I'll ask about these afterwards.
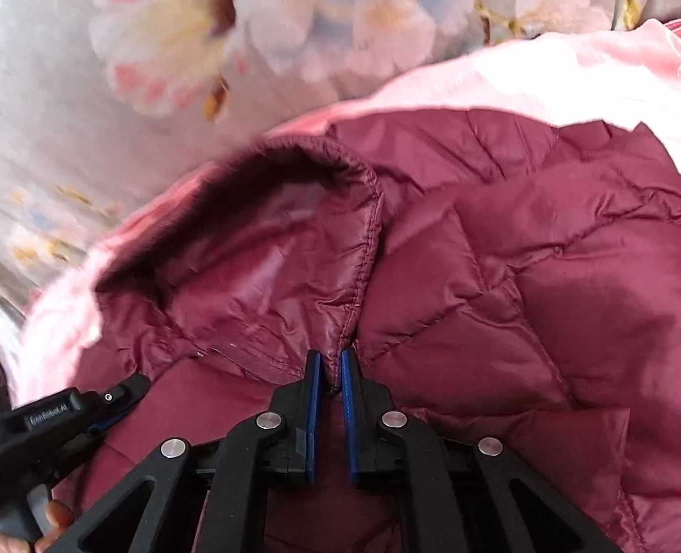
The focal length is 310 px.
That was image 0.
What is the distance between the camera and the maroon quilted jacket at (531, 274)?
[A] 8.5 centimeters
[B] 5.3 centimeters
A
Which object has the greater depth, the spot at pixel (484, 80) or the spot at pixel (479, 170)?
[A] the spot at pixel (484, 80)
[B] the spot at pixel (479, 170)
A
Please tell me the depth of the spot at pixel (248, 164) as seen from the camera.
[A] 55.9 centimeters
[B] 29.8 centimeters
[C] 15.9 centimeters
C
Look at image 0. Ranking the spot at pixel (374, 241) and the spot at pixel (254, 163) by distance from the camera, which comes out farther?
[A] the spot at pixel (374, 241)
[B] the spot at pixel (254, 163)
B
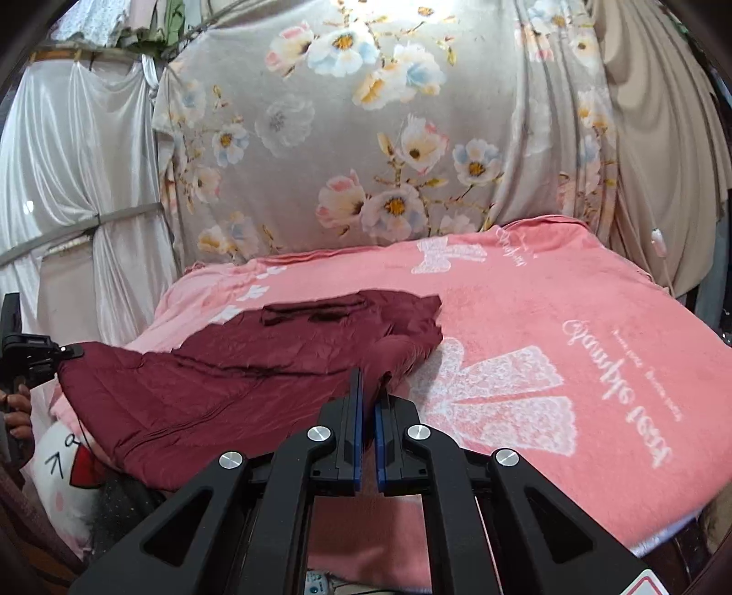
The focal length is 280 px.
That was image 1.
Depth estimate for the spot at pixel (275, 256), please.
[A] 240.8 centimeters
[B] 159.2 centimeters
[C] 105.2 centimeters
C
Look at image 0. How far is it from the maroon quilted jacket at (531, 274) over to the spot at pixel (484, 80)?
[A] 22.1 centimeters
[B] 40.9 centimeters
A
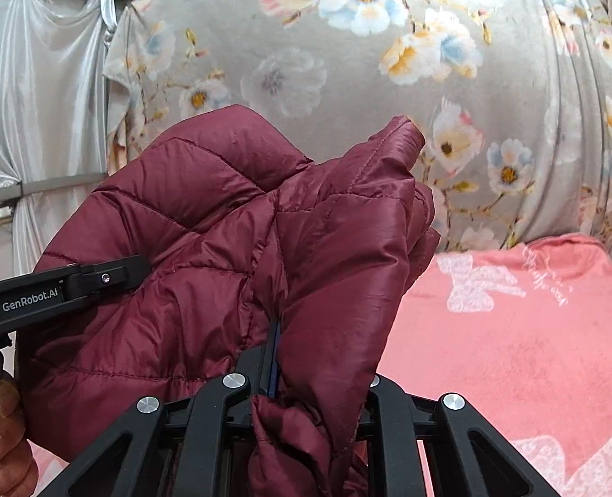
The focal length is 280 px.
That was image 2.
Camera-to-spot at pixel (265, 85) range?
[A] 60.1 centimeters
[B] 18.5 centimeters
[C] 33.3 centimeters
A
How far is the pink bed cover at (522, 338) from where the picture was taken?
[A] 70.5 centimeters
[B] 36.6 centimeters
B
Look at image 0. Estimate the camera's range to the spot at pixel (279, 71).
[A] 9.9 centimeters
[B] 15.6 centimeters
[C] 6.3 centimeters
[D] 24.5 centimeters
D
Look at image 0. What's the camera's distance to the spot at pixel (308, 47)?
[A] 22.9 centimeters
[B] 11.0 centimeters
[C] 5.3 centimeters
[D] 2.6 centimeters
A
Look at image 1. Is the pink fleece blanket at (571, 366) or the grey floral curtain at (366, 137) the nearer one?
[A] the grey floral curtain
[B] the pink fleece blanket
B
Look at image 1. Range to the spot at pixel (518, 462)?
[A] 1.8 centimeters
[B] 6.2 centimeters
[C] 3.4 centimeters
B
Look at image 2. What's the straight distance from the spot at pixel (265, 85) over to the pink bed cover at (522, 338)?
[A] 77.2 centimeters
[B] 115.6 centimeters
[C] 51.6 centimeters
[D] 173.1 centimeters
A
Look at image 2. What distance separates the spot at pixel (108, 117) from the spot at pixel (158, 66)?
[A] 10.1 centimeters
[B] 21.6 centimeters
B
